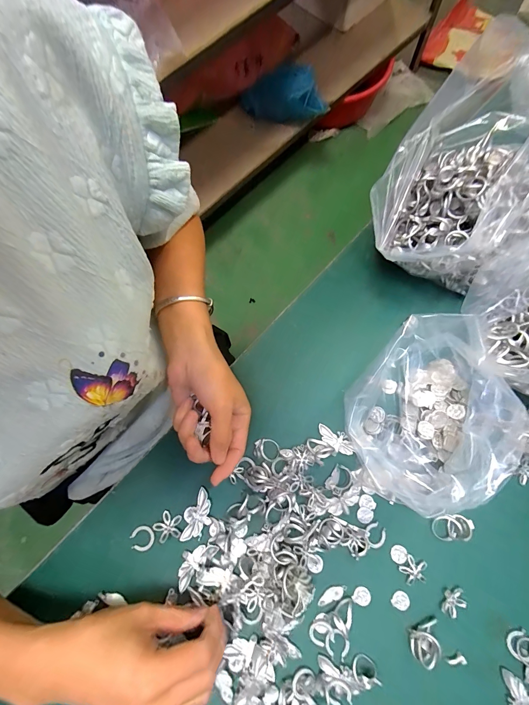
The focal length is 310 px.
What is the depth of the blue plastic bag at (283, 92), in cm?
99.1
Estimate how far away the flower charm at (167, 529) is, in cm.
30.2
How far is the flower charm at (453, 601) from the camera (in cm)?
28.6
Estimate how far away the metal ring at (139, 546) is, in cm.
30.3
